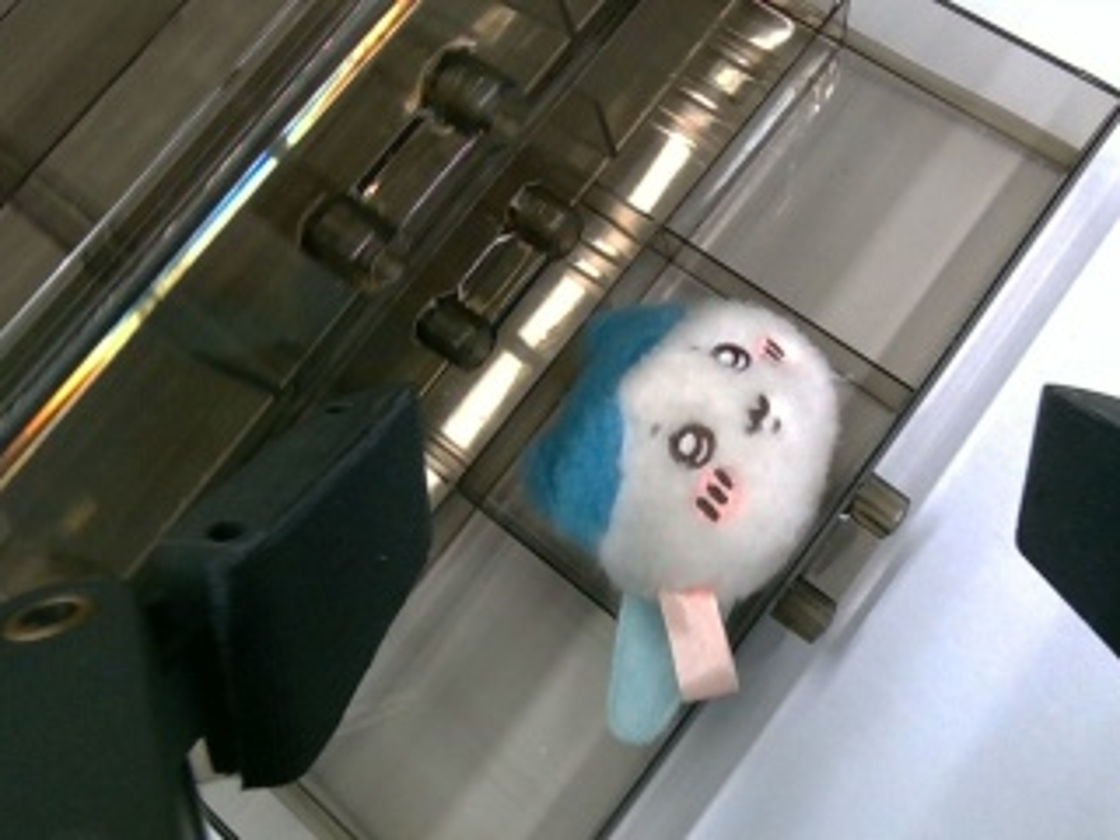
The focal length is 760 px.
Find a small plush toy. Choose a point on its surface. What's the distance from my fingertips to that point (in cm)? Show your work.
Where the fingertips would meet: at (743, 433), depth ≈ 11.2 cm
Small plush toy: at (677, 460), depth ≈ 13.4 cm
Ahead = object depth - fingertip depth = 13.4 - 11.2 = 2.2 cm
Right of the fingertips ≈ -1.0 cm
Down from the fingertips ≈ 0.5 cm
Distance = sqrt(ahead^2 + right^2 + down^2) = sqrt(2.2^2 + (-1.0)^2 + 0.5^2) = 2.5 cm
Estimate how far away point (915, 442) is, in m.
0.169
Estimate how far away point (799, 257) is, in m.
0.182
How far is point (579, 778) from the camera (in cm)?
15.9
